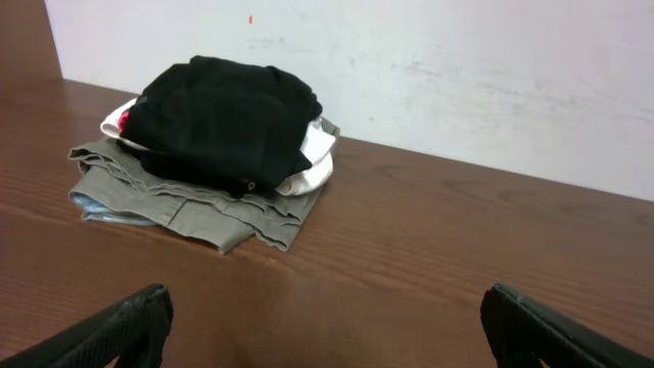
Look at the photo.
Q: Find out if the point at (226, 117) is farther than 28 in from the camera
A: no
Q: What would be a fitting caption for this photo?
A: A pile of folded clothes rests on a wooden surface.
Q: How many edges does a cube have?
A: Twelve edges
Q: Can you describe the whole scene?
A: A stack of folded fabric items sits on a brown wooden surface, with a black one on top and white and grayish-green ones beneath. A plain pale wall or panel stands behind it. Two dark gripper fingers reach in from the lower corners.
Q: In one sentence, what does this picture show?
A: It shows a small pile of folded fabric, black on top, on a brown wood-grain surface in front of a pale panel, with two dark gripper fingers at the lower edges.
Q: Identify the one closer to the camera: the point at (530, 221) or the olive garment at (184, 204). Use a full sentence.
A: Of the point at (530, 221) and the olive garment at (184, 204), nearest the camera position is the olive garment at (184, 204).
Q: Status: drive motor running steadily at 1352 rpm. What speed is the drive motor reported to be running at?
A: 1352 rpm
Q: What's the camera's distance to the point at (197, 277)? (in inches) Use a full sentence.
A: The point at (197, 277) lies at roughly 11.6 in from the camera.
